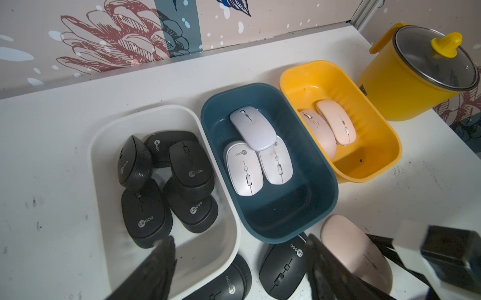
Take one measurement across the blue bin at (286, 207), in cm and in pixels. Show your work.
Actual size ≈ 24.7 cm
Opposite edges: (239, 87), (302, 231)
Size in pixels = √((302 - 239)² + (231 - 87)²) = 157 px
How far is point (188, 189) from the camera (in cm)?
23.8
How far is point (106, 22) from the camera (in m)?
0.34
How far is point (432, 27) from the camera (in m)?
0.48
